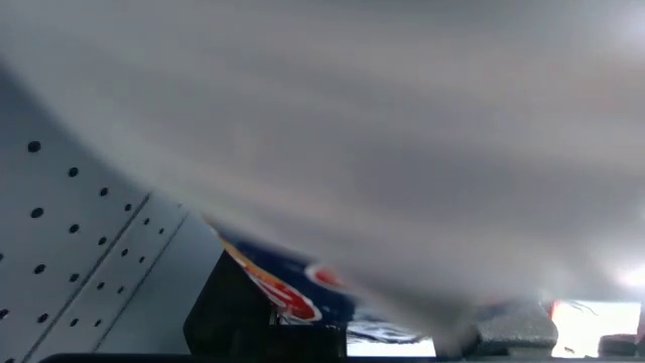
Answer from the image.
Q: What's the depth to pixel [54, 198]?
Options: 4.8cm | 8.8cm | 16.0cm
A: 16.0cm
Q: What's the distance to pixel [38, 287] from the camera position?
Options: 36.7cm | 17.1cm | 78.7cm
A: 17.1cm
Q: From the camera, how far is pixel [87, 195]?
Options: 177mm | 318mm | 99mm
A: 177mm
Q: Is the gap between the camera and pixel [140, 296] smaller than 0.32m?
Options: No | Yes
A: Yes
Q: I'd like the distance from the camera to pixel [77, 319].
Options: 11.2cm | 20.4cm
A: 20.4cm
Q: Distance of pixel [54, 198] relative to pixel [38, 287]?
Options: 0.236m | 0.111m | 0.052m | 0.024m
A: 0.052m
